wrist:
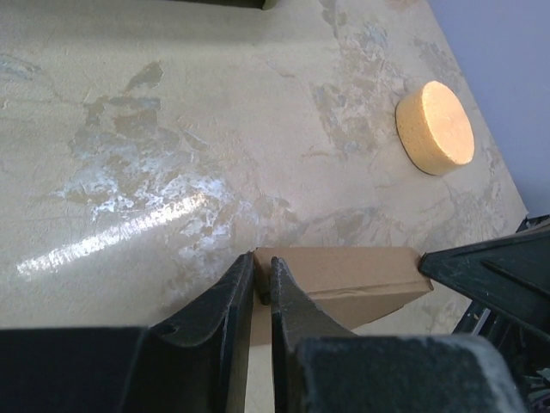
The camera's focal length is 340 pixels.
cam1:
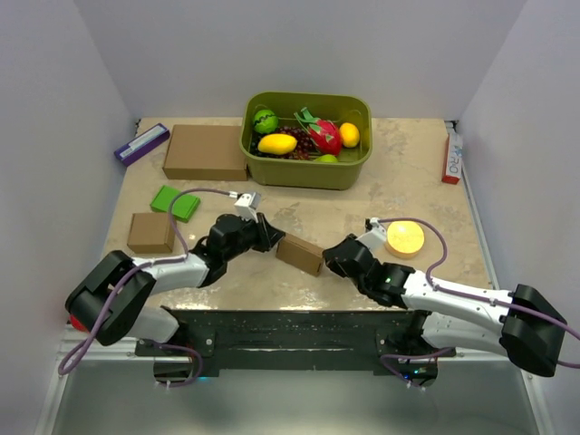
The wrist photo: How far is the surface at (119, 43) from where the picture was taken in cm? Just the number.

22.6

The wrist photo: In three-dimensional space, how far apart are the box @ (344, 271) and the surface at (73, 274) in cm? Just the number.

14.4

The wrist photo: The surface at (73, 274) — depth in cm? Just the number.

17.7

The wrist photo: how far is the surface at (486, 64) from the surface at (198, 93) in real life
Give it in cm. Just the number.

55.7

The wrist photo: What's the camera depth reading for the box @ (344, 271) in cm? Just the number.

17.6

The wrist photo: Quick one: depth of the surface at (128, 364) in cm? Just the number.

3.8

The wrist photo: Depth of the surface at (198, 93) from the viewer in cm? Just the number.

25.2

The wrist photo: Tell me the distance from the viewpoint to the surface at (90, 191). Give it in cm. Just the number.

19.3

